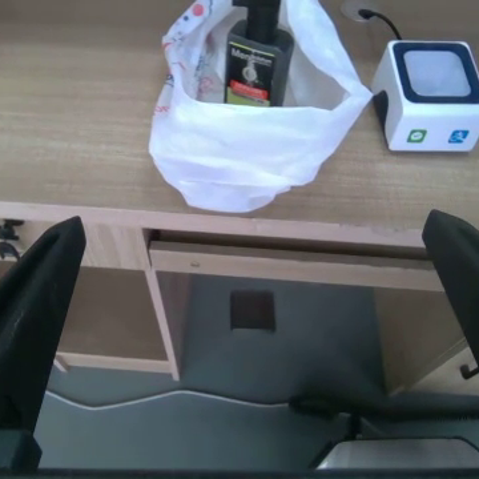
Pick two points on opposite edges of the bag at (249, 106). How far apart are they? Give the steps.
True size ~ 19.5 cm
Edge pixels: (156, 106), (363, 106)
Apparent size = 363 - 156 = 207 px
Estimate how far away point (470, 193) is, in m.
0.445
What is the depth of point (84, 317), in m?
0.967
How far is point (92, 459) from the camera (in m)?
0.932
